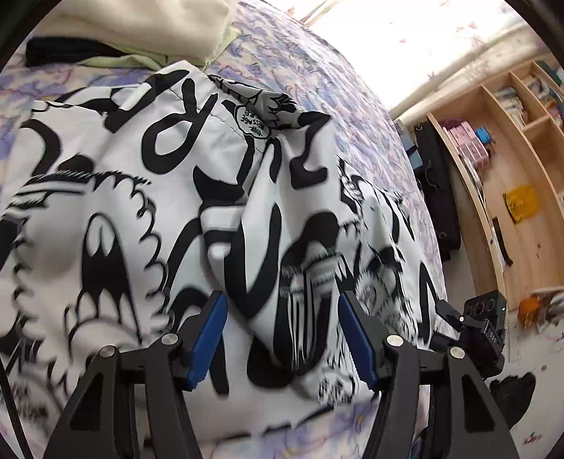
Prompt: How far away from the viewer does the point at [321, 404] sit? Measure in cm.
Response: approximately 16 centimeters

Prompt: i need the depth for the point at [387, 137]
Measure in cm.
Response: approximately 67 centimeters

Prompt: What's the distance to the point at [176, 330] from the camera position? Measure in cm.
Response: approximately 12 centimeters

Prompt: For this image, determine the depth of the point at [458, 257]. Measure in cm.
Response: approximately 100 centimeters

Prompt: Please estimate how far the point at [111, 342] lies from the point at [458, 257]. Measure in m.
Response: approximately 1.44 meters

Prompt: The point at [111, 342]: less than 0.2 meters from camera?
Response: yes

